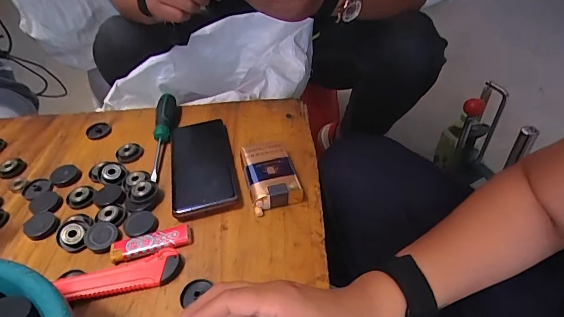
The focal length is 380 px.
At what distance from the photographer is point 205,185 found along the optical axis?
0.438 meters

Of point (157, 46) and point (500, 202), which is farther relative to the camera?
point (157, 46)

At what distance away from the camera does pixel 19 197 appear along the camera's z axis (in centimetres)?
46.9

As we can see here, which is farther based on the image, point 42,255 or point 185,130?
point 185,130

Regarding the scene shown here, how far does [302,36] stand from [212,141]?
0.318 metres

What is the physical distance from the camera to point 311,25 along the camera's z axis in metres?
0.704

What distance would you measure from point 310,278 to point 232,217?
0.362ft

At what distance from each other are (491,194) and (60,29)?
0.886 m

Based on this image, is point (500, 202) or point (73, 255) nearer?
point (500, 202)

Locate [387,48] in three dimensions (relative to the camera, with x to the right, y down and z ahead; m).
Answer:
(0.182, -0.190, 0.662)

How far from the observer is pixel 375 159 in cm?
44.1

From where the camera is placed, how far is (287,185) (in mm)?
416

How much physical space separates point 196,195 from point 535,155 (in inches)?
13.08

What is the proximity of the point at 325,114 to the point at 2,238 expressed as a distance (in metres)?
0.810

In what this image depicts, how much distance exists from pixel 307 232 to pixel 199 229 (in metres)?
0.114

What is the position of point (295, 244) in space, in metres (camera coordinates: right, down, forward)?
(0.014, 0.087, 0.387)

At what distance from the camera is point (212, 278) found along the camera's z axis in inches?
14.32

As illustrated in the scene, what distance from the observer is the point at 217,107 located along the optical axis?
586 millimetres

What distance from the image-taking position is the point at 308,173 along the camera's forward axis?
459mm

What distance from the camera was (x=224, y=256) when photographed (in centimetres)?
38.3

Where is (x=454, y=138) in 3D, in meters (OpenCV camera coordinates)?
(0.455, -0.054, 1.007)

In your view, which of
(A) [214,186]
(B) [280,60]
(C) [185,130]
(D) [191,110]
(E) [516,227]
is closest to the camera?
(E) [516,227]

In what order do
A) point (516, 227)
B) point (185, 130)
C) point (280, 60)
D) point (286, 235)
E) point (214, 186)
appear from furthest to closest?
point (280, 60) > point (185, 130) > point (214, 186) > point (286, 235) > point (516, 227)
